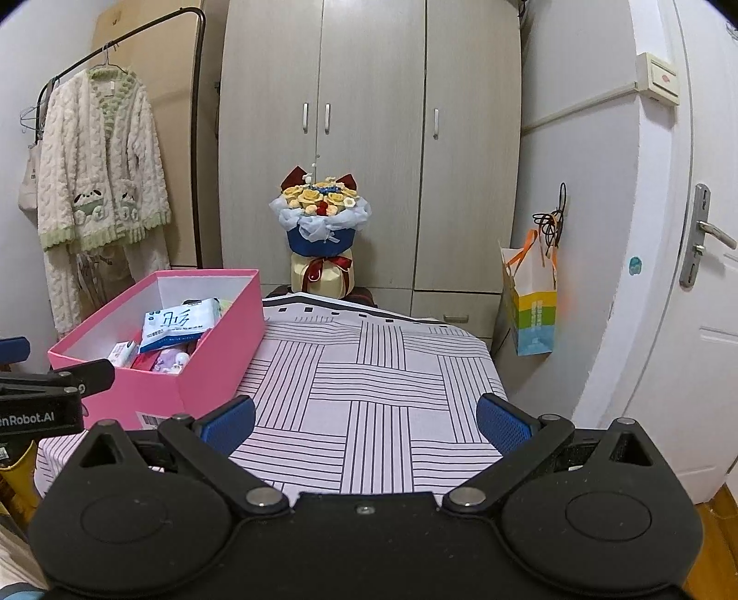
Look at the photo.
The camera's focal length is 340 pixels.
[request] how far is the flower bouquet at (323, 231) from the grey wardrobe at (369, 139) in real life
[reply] Approximately 16.0 in
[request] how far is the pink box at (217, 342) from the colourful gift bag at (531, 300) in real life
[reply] Approximately 27.4 in
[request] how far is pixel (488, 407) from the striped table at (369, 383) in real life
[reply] Approximately 14.0 in
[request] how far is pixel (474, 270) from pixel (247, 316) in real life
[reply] Approximately 37.1 in
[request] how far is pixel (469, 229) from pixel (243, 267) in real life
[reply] Approximately 32.5 in
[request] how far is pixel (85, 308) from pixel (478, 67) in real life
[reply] Approximately 74.9 in
